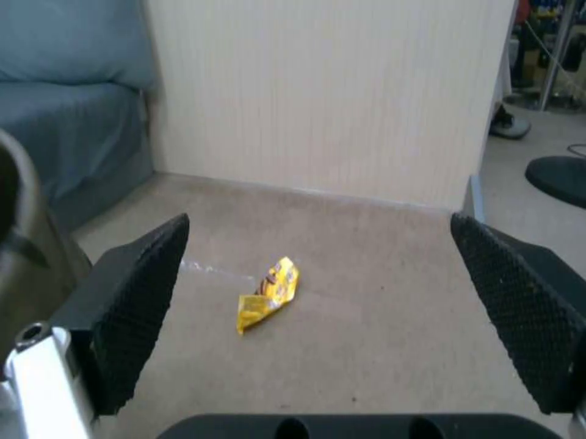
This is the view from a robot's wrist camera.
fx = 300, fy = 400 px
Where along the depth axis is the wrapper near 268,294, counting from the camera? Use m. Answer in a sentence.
The range from the camera to the wrapper near 268,294 is 0.696 m.
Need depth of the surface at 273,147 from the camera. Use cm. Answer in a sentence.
The range from the camera to the surface at 273,147 is 112.0 cm.
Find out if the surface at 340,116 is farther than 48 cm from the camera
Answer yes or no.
Yes
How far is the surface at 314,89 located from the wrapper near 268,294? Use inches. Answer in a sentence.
The distance of the surface at 314,89 from the wrapper near 268,294 is about 22.4 in.
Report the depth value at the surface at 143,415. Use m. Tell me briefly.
The surface at 143,415 is at a depth of 0.504 m.
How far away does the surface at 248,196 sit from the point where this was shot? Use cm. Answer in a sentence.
The camera sees the surface at 248,196 at a depth of 111.8 cm.
